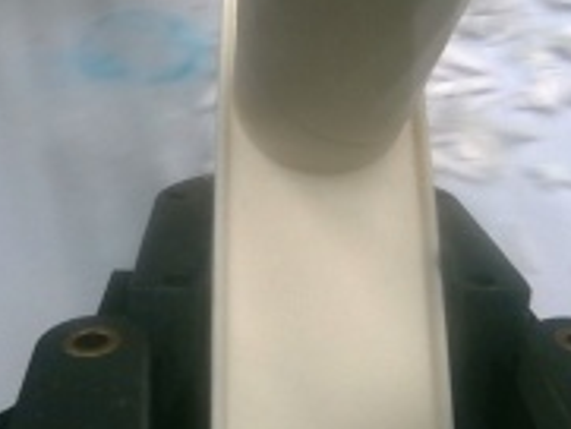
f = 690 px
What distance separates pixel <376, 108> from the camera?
In camera coordinates, pixel <376, 108> has a depth of 8.7 centimeters.

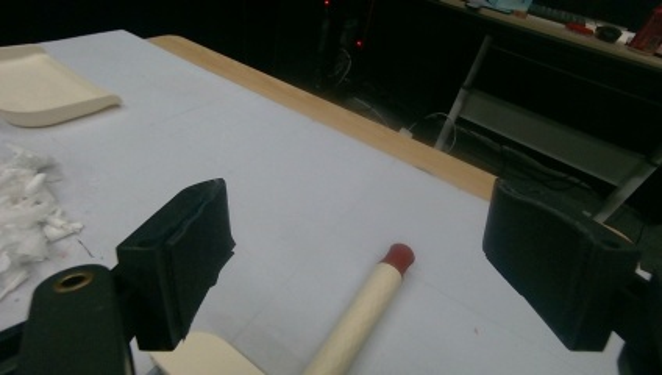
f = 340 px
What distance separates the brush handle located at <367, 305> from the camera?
In camera coordinates, the brush handle located at <367, 305> has a depth of 23.2 centimeters.

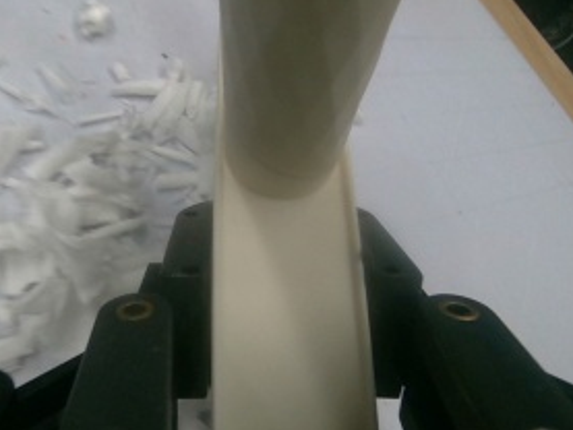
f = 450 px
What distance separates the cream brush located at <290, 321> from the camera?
In camera coordinates, the cream brush located at <290, 321> has a depth of 7.9 centimeters.

